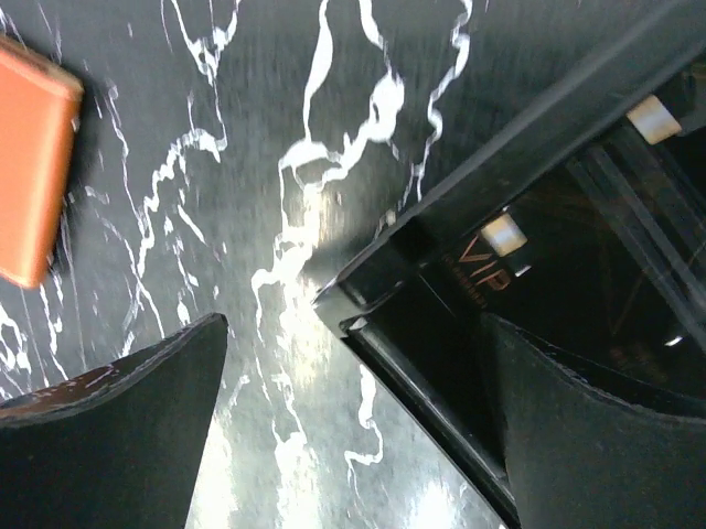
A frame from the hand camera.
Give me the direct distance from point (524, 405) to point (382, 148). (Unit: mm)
95
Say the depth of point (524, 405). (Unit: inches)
4.2
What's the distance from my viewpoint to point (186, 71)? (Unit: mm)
166
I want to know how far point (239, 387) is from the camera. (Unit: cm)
20.5
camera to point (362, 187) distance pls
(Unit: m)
0.158
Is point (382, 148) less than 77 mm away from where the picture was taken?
No
